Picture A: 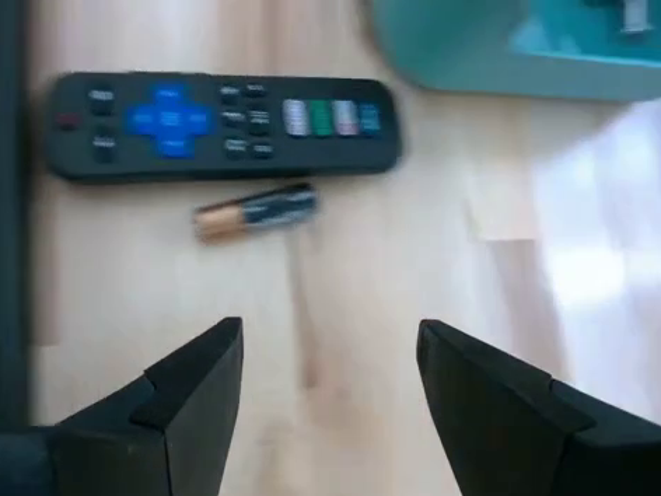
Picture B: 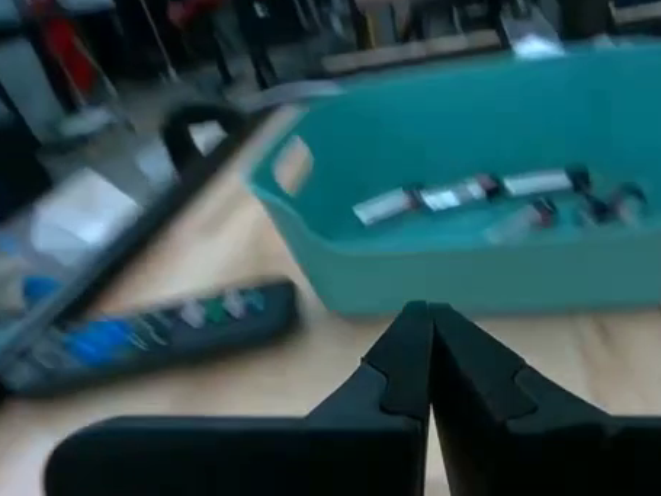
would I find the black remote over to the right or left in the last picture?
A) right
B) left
B) left
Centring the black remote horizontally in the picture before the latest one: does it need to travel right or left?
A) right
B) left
A) right
